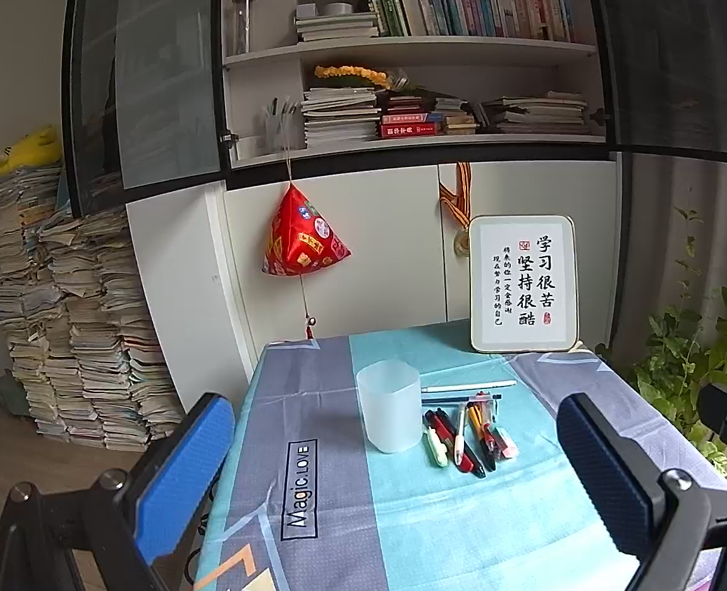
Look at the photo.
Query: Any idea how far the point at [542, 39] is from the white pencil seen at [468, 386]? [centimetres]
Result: 102.4
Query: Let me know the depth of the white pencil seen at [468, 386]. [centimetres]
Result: 56.1
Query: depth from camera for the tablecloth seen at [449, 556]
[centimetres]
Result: 30.1
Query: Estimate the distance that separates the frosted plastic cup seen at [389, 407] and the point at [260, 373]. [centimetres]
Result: 32.3
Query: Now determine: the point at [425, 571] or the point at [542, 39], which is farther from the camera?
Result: point at [542, 39]
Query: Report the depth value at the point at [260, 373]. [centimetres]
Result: 67.2
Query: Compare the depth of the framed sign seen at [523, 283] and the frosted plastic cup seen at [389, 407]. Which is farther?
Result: framed sign
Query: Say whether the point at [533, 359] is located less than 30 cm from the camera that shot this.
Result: no
